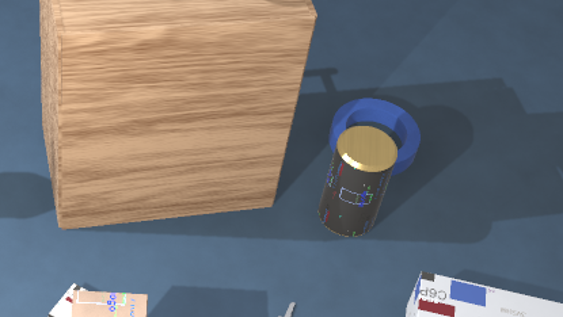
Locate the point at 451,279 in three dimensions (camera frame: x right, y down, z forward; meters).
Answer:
(0.176, 0.126, 1.132)

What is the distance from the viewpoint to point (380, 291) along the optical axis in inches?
46.88

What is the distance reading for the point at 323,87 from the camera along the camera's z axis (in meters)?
1.39

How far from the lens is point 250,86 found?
1083 millimetres

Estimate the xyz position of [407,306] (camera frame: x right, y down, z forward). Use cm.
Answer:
(13.6, 16.0, 117.5)

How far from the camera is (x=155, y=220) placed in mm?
1208

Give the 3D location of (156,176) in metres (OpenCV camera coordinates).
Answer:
(-0.133, 0.020, 1.153)

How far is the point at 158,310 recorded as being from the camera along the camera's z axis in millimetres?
1130

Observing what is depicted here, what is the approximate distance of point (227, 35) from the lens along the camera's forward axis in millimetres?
1022

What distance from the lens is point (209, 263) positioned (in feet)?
3.87

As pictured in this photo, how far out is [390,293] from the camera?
3.910 ft

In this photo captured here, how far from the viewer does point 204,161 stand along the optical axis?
1.15 m
